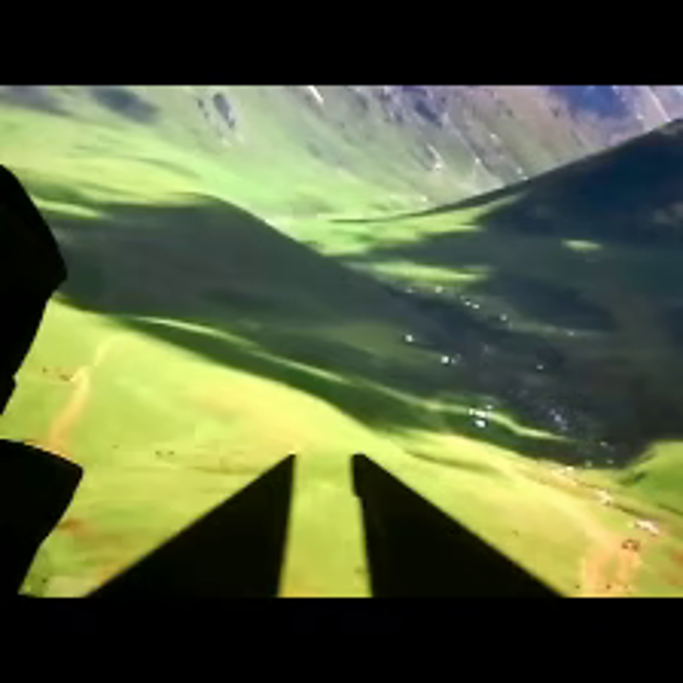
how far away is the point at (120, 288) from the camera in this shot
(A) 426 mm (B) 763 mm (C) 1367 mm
A
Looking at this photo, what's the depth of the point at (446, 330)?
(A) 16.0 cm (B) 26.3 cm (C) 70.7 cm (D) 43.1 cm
D
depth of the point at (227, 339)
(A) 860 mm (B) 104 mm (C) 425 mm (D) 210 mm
C
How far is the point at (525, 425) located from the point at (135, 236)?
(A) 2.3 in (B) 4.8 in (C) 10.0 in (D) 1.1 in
C
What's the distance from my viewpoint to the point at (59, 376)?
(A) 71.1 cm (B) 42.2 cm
B
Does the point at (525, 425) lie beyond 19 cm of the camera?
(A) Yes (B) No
A
